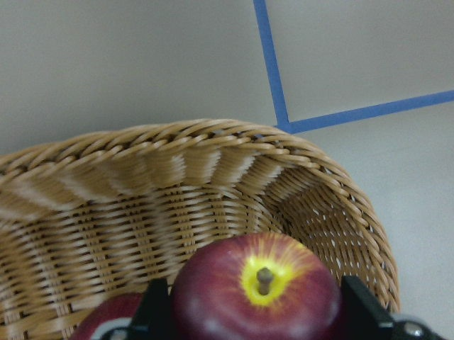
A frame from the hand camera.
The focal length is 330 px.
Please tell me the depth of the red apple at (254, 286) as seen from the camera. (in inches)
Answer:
about 5.2in
